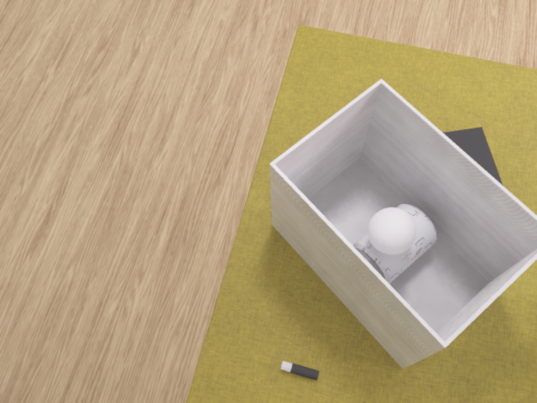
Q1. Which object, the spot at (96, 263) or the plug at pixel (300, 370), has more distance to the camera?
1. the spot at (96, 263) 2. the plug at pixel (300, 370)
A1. 1

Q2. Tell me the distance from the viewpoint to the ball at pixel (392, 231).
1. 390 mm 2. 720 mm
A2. 2

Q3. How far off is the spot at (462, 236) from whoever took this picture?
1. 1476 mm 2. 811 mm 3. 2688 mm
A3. 2

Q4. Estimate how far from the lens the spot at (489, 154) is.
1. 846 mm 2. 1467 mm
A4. 1

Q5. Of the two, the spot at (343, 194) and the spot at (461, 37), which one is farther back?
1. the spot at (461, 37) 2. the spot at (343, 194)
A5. 1

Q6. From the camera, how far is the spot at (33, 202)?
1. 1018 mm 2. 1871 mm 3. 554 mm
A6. 2

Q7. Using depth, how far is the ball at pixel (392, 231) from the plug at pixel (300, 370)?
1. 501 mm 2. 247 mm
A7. 2

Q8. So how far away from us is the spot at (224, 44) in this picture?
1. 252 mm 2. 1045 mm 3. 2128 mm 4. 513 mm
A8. 3

